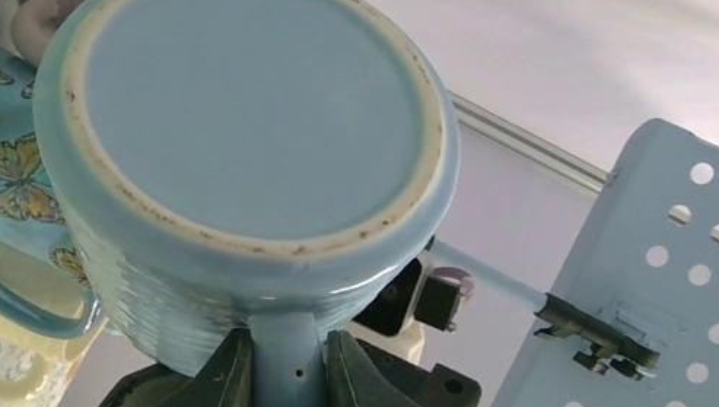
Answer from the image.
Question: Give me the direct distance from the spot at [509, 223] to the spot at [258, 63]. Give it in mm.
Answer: 864

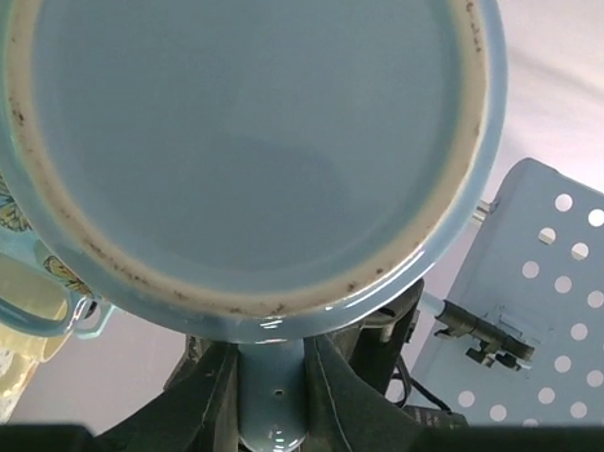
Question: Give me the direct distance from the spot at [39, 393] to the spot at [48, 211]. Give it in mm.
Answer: 848

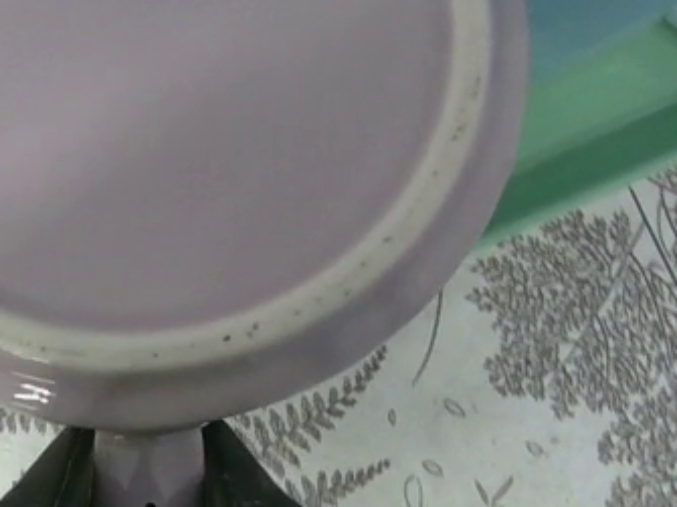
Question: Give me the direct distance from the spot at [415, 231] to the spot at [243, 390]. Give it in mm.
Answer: 29

